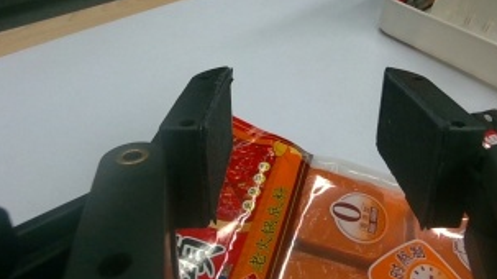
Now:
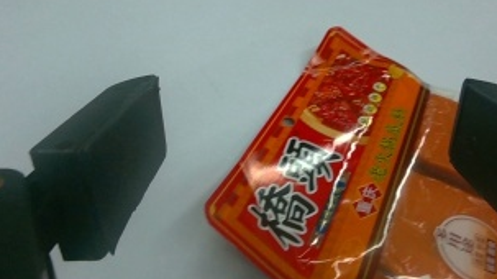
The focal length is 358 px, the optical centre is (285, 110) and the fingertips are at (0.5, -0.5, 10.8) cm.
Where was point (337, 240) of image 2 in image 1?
out of view
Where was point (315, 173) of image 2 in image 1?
[197, 271]
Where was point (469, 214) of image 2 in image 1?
out of view
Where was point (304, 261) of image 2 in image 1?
out of view
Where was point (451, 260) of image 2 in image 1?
out of view
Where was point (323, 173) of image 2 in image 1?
[205, 269]
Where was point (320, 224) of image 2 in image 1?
out of view
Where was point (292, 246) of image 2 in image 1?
out of view
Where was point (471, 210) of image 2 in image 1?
out of view
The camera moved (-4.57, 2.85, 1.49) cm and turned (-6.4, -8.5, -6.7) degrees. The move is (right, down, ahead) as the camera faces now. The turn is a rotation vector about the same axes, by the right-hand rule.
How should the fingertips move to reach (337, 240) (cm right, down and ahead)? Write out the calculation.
In image 1: out of view, so can't triangulate
Depth ≈ 17.8 cm
Right of the camera = (x - centre x) * depth / focal length = (337 - 285) * 17.8 / 358 = 2.6 cm
Down from the camera = (y - centre y) * depth / focal length = (240 - 110) * 17.8 / 358 = 6.5 cm
From the fingertips = (right, down, depth) - fingertips = (2.6, 6.5, 17.8) - (0.5, -0.5, 10.8) = (2.1, 7.0, 7.0) cm
Is that point where the fingertips would close? no
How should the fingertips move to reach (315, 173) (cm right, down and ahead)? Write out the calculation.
In image 1: (197, 271)
Lens distortion: small
With the camera's turn undone = (197, 271) rotated by (6.4, 8.5, 6.7) degrees = (239, 214)
Shift in x = 239 - 315 = -76 px
Pixels from centre = 239 - 285 = -46 px
Depth = (focal length * move right - pixels from centre * move ahead) / shift = (358 * (-4.57) - (-46) * 1.49) / (-76) = (-1636.06 - (-68.54)) / (-76) = -1567.52 / (-76) = 20.6 cm
Right of the camera = (x - centre x) * depth / focal length = (315 - 285) * 20.6 / 358 = 1.7 cm
Down from the camera = (y - centre y) * depth / focal length = (173 - 110) * 20.6 / 358 = 3.6 cm
From the fingertips = (right, down, depth) - fingertips = (1.7, 3.6, 20.6) - (0.5, -0.5, 10.8) = (1.2, 4.1, 9.8) cm
Is that point where the fingertips would close? no
